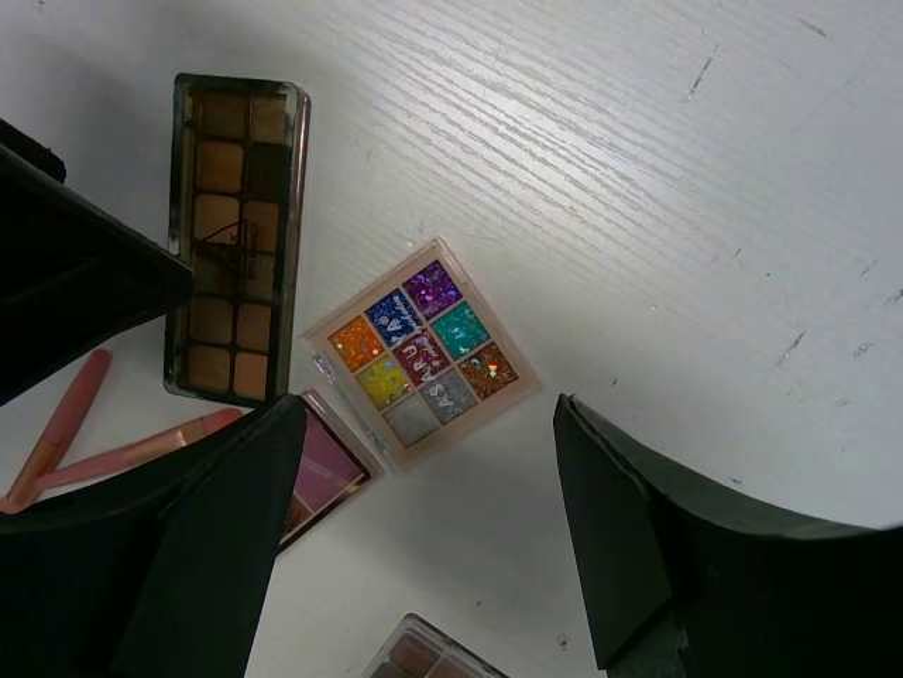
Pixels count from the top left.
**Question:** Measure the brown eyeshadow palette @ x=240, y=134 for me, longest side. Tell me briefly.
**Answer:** Around 13.0 centimeters, longest side.

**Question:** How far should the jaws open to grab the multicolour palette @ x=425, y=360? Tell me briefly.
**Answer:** Maybe 6.8 centimeters.

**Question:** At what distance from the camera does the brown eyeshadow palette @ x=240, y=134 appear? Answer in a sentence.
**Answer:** It's 21.6 centimeters away.

